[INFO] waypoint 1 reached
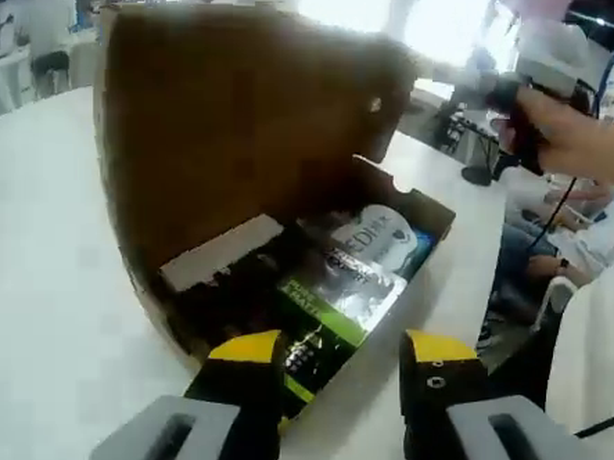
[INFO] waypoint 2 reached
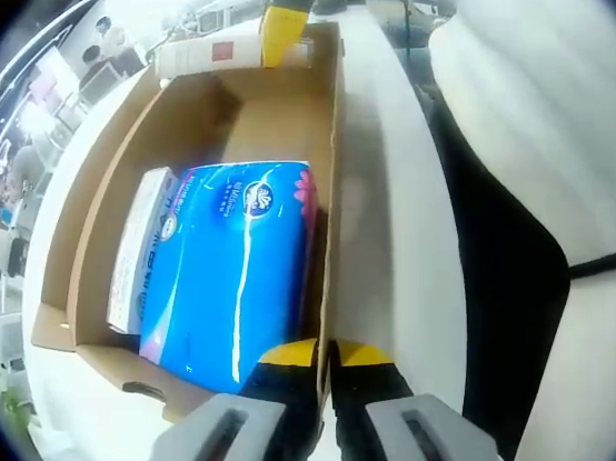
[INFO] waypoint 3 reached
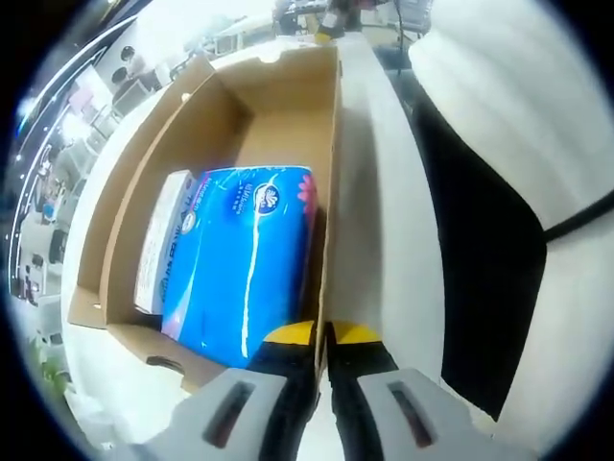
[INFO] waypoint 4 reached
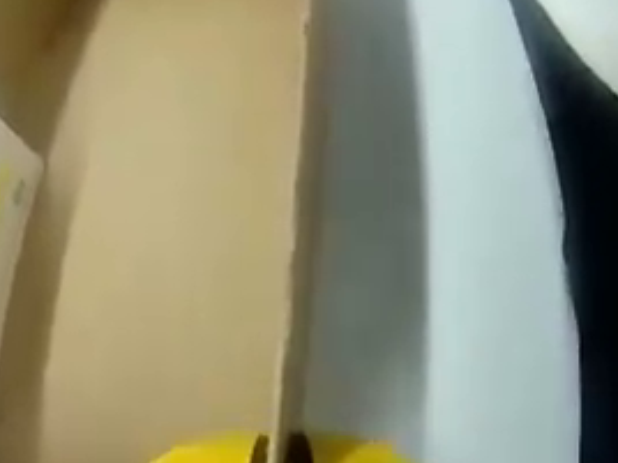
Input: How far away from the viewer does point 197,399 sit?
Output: About 15.2cm.
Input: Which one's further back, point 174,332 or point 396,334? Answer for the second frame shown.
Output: Point 396,334.
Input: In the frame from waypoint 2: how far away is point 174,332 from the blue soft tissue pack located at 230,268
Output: About 5.1cm.
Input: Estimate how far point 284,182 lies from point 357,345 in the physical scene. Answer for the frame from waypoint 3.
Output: About 9.9cm.
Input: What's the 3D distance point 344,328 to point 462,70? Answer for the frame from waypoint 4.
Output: About 11.9cm.
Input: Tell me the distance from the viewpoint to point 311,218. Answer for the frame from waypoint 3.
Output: About 12.9cm.
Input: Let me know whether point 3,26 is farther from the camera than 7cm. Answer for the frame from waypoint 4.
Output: Yes.
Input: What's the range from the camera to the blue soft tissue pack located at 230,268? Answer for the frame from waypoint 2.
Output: About 11.0cm.
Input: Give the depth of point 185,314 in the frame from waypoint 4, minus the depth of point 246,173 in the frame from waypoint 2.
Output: 3.2cm.
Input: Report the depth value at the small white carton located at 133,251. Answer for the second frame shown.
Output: About 12.2cm.
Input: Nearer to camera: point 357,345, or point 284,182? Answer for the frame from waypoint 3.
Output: Point 357,345.
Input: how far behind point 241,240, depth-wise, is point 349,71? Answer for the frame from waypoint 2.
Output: About 13.9cm.
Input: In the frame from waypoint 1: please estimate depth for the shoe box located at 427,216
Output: About 32.5cm.
